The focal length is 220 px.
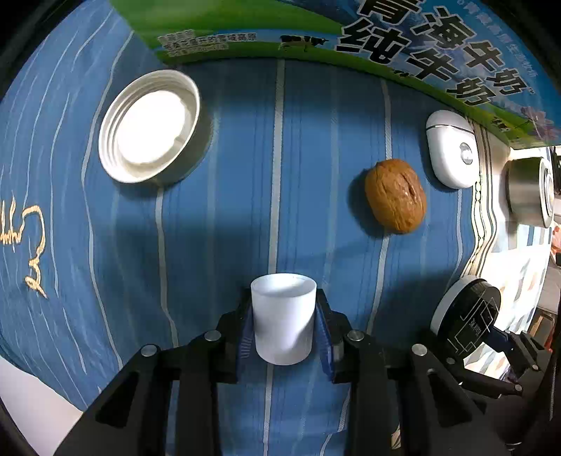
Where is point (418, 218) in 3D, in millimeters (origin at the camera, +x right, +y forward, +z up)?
(72, 97, 10)

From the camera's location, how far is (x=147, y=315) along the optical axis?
0.109m

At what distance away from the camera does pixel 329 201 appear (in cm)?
10.5

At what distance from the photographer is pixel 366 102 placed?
3.90 inches

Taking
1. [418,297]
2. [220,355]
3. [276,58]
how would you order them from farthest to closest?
[418,297]
[276,58]
[220,355]

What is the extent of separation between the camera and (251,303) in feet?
0.345

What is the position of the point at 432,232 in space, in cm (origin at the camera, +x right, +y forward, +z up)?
(9.5, 11.2, 0.4)

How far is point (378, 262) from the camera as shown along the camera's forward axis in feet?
0.368

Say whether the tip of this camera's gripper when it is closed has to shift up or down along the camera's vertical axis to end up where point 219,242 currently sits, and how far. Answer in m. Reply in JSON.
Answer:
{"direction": "up", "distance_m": 0.032}

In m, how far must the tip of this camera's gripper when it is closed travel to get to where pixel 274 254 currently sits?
0.035

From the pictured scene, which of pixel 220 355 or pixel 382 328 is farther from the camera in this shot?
pixel 382 328

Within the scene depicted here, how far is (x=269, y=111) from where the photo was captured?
0.097 m

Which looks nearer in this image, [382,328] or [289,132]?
[289,132]

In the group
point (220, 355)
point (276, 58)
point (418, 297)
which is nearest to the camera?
point (220, 355)

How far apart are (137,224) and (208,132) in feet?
0.209

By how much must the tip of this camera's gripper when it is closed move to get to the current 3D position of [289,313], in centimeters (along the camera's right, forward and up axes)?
(0.4, -3.8, 0.1)

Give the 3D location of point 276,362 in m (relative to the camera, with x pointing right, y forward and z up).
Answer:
(-0.002, 0.100, -0.065)

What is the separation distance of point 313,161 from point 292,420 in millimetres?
191

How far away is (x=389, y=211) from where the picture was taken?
0.097m

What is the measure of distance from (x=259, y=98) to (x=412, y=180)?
9.0 centimetres

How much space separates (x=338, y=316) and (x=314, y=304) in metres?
0.014

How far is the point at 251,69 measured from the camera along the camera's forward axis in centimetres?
9.3

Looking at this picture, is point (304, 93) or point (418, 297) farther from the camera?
point (418, 297)

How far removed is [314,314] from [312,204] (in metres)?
0.055

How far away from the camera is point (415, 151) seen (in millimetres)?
106

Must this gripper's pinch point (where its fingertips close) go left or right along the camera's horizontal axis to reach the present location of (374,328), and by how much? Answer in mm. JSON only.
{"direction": "right", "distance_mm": 60}

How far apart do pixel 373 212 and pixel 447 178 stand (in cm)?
6.2
